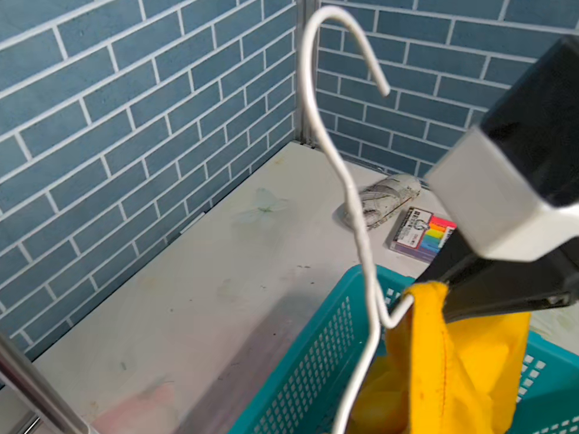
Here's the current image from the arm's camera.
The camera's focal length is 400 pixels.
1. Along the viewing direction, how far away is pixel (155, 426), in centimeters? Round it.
46 centimeters
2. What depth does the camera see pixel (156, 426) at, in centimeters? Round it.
46 centimeters
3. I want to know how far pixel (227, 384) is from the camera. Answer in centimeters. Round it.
50 centimeters
